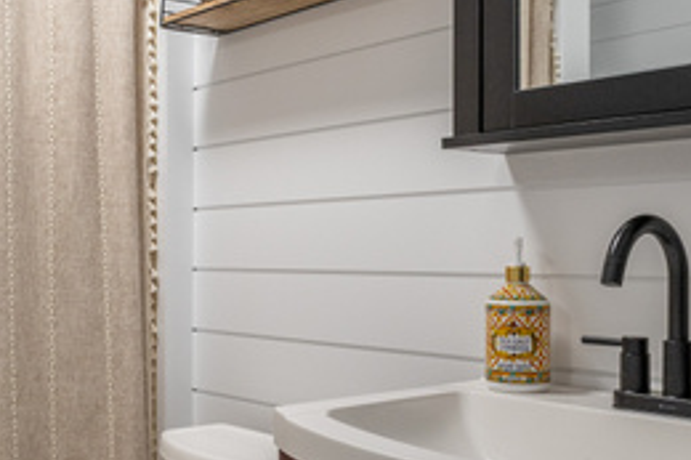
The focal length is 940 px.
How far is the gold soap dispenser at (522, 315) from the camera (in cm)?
129.2
